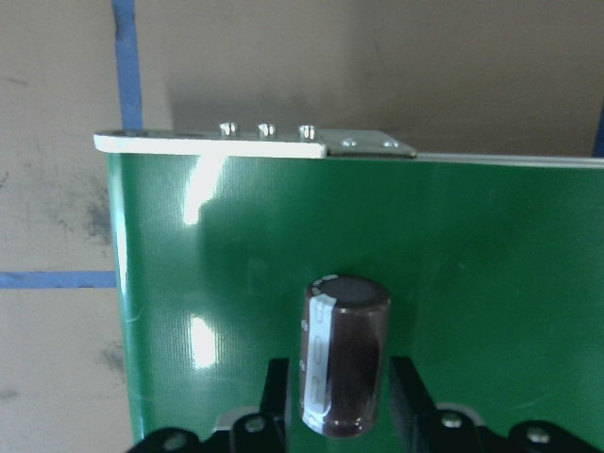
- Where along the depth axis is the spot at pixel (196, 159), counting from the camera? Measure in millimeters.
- The camera is 154 millimeters from the spot at pixel (196, 159).
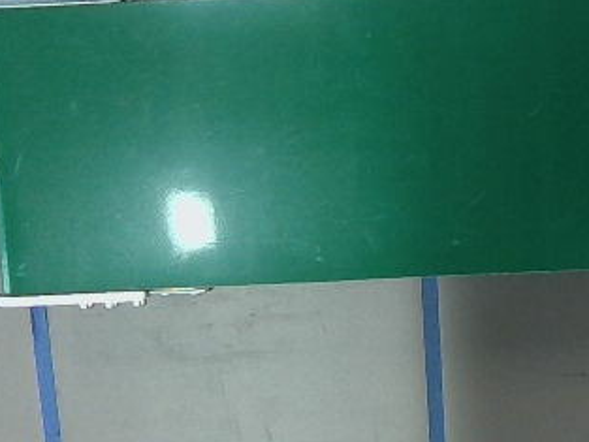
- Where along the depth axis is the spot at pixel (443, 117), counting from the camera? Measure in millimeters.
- The camera is 445 millimeters from the spot at pixel (443, 117).
